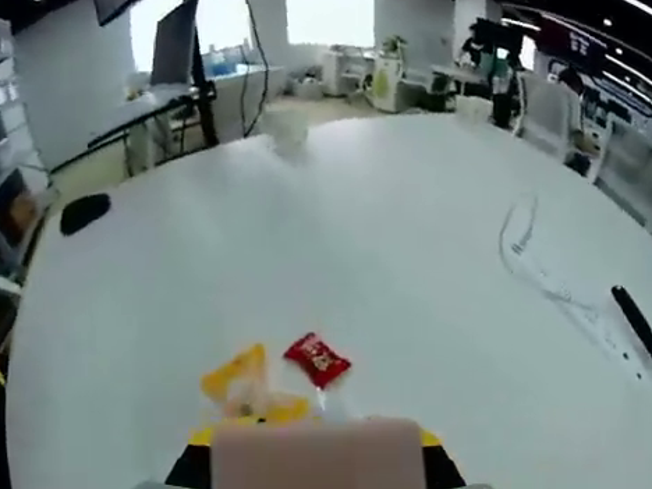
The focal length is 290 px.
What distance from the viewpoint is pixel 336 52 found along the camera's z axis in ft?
12.73

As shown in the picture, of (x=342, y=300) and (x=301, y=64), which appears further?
(x=301, y=64)

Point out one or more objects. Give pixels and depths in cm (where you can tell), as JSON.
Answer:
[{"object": "thin cable", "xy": [520, 248]}, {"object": "red packet", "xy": [318, 354], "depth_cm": 19.2}, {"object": "black remote", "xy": [633, 321]}, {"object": "yellow packet", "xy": [234, 376], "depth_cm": 17.1}]

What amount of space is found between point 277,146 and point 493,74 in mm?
3694

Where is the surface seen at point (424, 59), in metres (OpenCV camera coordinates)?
(1.169, -2.252, 2.897)

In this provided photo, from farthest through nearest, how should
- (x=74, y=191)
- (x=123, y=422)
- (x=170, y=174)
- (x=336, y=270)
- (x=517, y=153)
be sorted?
(x=74, y=191) > (x=517, y=153) > (x=170, y=174) > (x=336, y=270) > (x=123, y=422)

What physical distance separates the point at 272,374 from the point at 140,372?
0.360ft

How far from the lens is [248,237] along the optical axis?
12.23 inches

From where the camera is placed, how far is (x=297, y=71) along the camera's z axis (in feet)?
14.05

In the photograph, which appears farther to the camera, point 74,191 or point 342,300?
point 74,191

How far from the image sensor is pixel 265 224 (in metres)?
0.33

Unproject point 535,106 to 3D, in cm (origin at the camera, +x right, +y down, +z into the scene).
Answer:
(131.3, -92.1, 137.2)

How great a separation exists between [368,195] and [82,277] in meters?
0.37

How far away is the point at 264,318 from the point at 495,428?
0.20 metres

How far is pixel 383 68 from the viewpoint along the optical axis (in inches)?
130.27

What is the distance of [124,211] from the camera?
369mm

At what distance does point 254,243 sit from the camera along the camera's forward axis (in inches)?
11.93

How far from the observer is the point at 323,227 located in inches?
12.75
